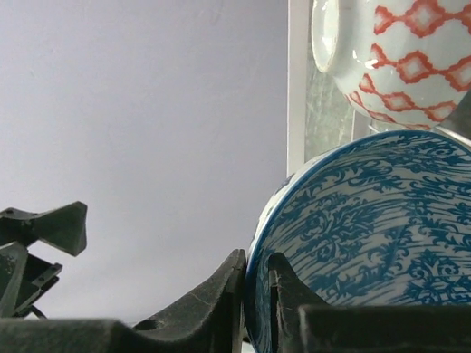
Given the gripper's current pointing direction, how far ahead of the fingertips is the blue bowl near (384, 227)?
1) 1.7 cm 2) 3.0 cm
2
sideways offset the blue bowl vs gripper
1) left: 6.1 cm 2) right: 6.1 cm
2
